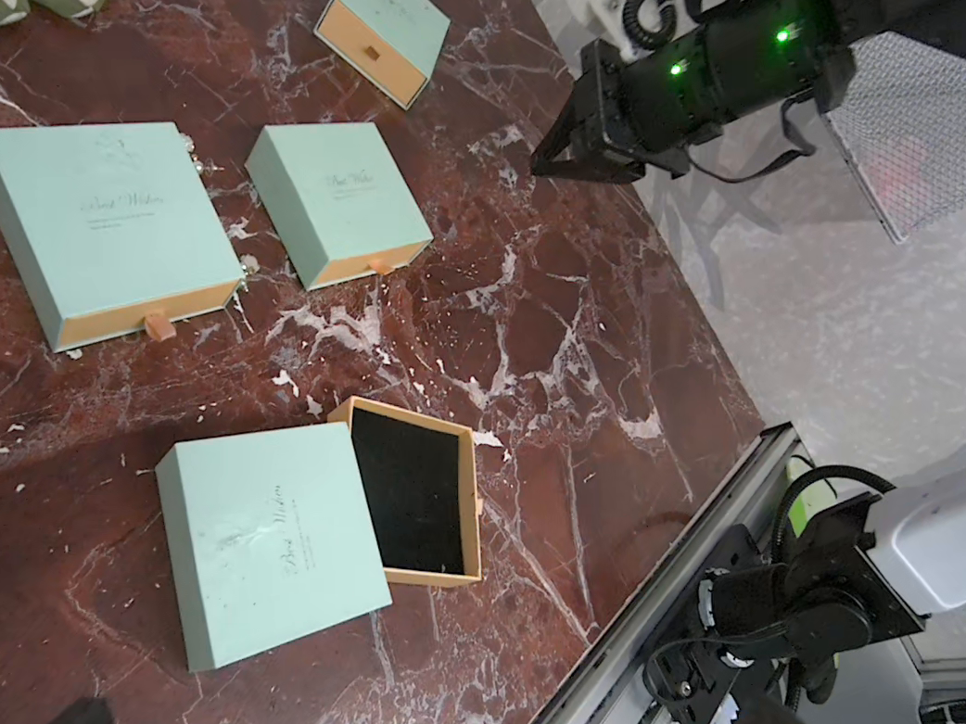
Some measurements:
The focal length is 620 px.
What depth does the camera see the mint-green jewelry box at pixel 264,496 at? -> Approx. 11.6 inches
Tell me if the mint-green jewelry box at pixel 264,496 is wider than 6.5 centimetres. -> Yes
